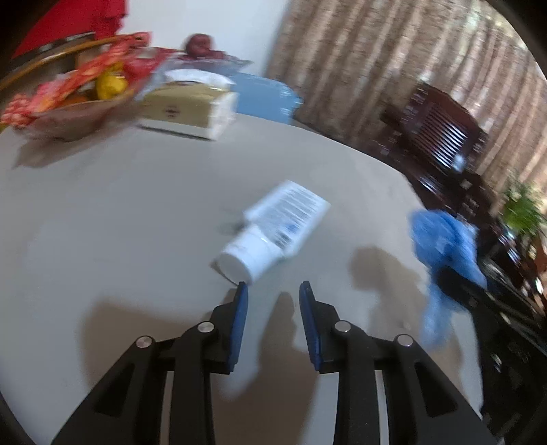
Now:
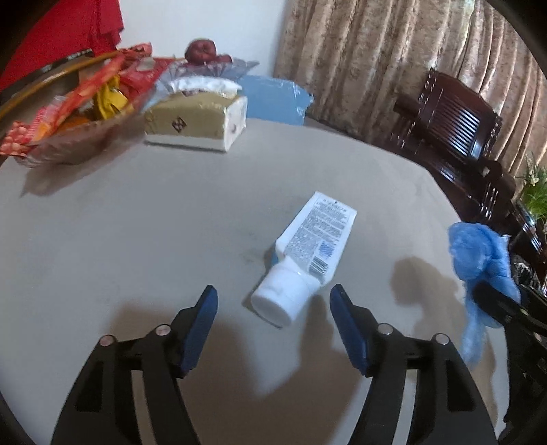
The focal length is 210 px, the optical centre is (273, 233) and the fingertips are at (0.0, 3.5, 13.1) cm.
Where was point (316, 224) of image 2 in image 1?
[285, 206]
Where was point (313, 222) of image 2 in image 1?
[283, 204]
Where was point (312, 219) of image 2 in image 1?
[282, 202]
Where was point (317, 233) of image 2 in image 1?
[285, 213]
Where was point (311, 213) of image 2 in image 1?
[282, 197]
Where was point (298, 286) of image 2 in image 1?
[261, 249]
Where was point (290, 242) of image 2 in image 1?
[259, 216]
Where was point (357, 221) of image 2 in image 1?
[326, 212]
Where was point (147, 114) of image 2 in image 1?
[143, 100]
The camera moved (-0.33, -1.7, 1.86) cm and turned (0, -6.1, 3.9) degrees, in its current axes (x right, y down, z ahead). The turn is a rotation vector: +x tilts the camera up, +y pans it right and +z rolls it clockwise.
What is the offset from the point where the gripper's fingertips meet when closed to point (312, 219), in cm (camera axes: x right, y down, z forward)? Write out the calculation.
Match in image 1: (282, 202)
Lens distortion: small
With the camera's turn undone = (282, 202) rotated by (0, 6.1, -3.9) degrees = (302, 200)
Shift in y = 200 − 219 = -19 px
Pixels from centre = 200 − 233 = -33 px
Depth = (focal length × move down − pixels from centre × move ahead) ÷ shift = (210 × (-1.7) − (-33) × 1.86) ÷ (-19) = (-357 − (-61.38)) ÷ (-19) = -295.62 ÷ (-19) = 15.6 cm
Right of the camera = (x − centre x) × depth ÷ focal length = (312 − 273) × 15.6 ÷ 210 = 2.9 cm
Down from the camera = (y − centre y) × depth ÷ focal length = (219 − 233) × 15.6 ÷ 210 = -1.0 cm
Offset = (right, down, depth) − fingertips = (2.9, -1.0, 15.6) − (0.0, 3.5, 13.1) = (2.9, -4.5, 2.5) cm
Is that point where the fingertips would close? no
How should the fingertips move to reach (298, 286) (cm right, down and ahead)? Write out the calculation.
Match in image 1: (261, 249)
Lens distortion: small
With the camera's turn undone = (261, 249) rotated by (0, 6.1, -3.9) degrees = (284, 249)
Shift in y = 249 − 286 = -37 px
Pixels from centre = 249 − 233 = 16 px
Depth = (focal length × move down − pixels from centre × move ahead) ÷ shift = (210 × (-1.7) − 16 × 1.86) ÷ (-37) = (-357 − 29.76) ÷ (-37) = -386.76 ÷ (-37) = 10.5 cm
Right of the camera ≈ 1.3 cm
Down from the camera ≈ 2.8 cm
Offset = (right, down, depth) − fingertips = (1.3, 2.8, 10.5) − (0.0, 3.5, 13.1) = (1.3, -0.7, -2.6) cm
Is that point where the fingertips would close? maybe
